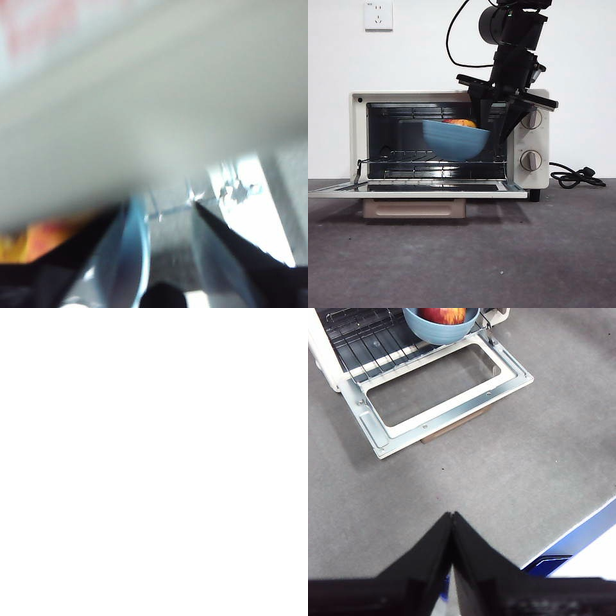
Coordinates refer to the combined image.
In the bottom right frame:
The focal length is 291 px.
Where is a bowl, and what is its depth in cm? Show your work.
Position in the image: (434, 332)
Edge pixels: (409, 326), (472, 326)
Span in the image = 472 - 409 = 63 px
Real span ~ 10.0 cm
Depth = focal length * real span / span in the image = 291 * 10.0 / 63 = 46.2 cm
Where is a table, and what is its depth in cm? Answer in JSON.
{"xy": [319, 494], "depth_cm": 44.8}
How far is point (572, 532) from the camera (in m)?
0.426
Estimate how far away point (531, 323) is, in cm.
61.1
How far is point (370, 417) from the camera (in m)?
0.455
